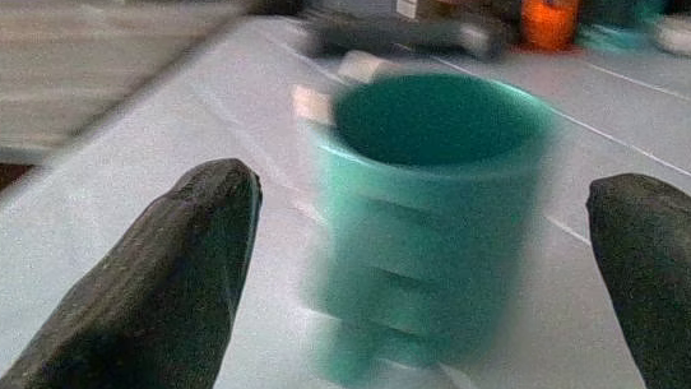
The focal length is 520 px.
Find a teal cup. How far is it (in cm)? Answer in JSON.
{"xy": [432, 204], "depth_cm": 14.1}
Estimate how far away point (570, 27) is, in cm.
49.3
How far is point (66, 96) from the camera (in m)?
0.420
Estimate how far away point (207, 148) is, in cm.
34.1
